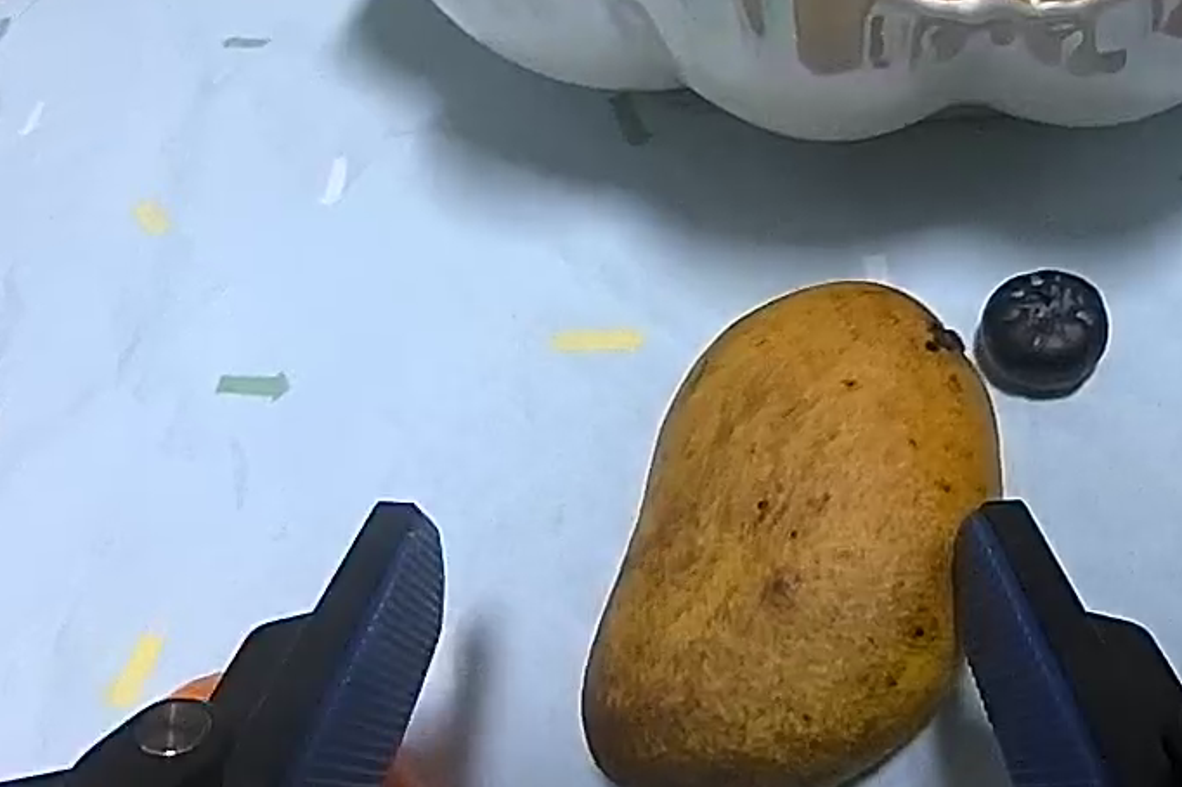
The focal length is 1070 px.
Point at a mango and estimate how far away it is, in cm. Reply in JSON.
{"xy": [775, 640], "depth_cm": 11.6}
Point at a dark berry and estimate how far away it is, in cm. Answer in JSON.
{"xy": [1044, 326], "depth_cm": 16.2}
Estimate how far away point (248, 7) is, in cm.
27.3
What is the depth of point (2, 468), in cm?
17.7
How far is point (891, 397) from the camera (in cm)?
13.0
